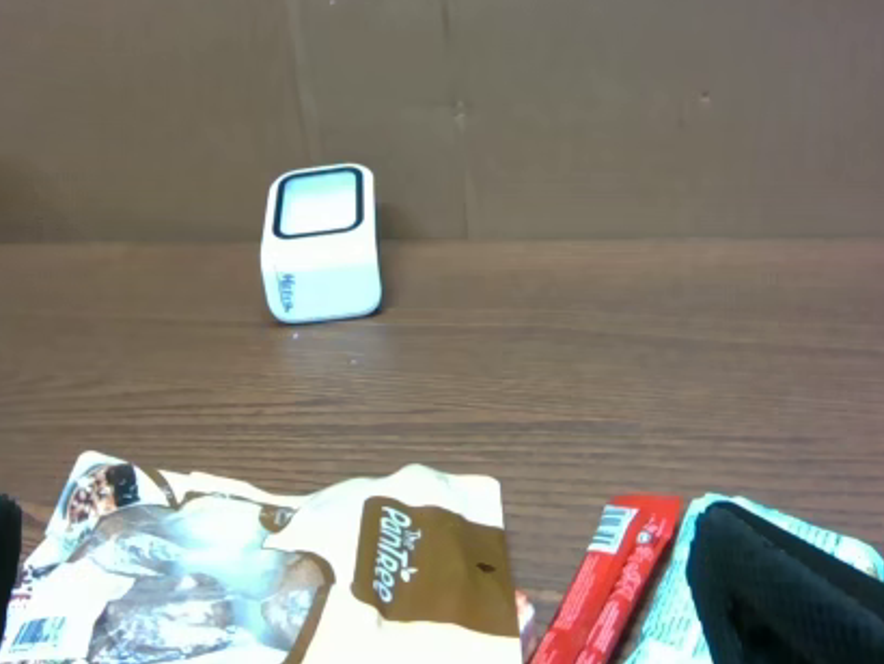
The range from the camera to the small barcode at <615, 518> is 315 mm.
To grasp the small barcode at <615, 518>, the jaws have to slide right.
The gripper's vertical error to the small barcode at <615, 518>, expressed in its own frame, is 159 mm down.
